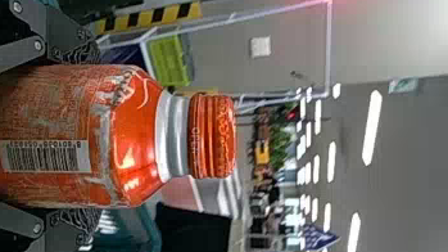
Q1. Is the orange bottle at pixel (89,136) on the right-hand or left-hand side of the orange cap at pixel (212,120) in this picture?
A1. Left.

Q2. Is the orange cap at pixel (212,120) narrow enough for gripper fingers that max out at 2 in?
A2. Yes.

